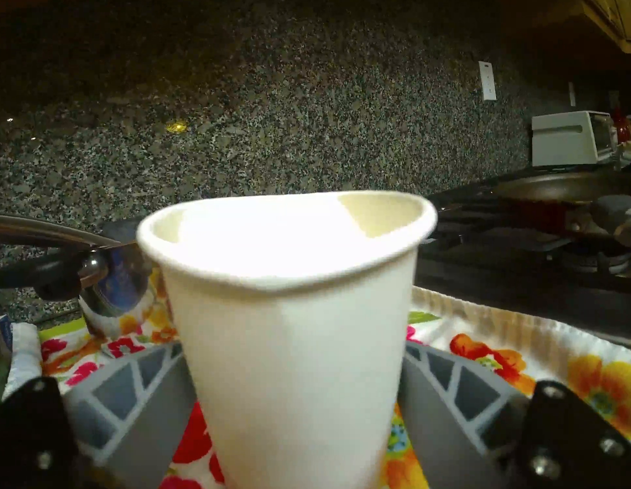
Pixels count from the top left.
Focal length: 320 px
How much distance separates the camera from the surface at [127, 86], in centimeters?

Depth: 41.5 centimeters.

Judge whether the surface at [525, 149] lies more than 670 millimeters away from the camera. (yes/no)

Yes.

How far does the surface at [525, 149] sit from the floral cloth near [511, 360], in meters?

Around 1.108 meters.

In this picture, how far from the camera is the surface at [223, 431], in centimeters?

Looks like 7.8 centimeters.

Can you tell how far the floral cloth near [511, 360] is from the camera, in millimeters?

The camera is 177 millimeters from the floral cloth near [511, 360].

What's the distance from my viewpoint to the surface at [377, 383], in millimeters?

It's about 75 millimeters away.

